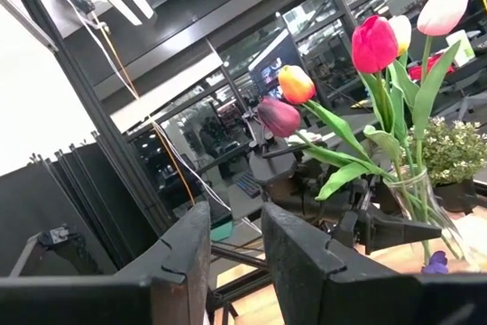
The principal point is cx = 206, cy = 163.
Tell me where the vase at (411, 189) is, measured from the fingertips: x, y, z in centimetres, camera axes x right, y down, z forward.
(21.9, 1.1, 22.3)
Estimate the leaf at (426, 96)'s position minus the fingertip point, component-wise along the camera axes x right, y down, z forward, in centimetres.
(21.8, -9.0, 19.9)
